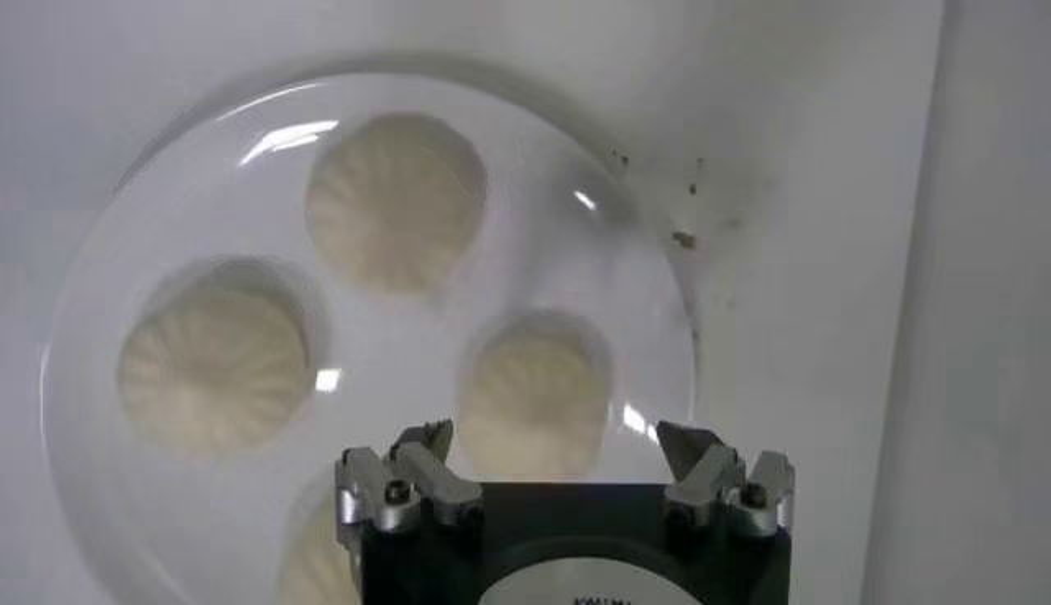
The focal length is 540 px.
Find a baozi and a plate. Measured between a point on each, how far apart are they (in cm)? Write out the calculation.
Baozi: pixel (532, 395), depth ≈ 30.2 cm
Plate: pixel (99, 296), depth ≈ 24.6 cm
Offset across the image ≈ 20.7 cm
Depth offset = 30.2 - 24.6 = 5.6 cm
Total distance = √(offset across the image² + depth offset²) = √(20.7² + 5.6²) = 21.4 cm
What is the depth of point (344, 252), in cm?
27.8
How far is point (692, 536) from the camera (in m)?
0.145
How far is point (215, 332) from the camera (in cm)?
23.7
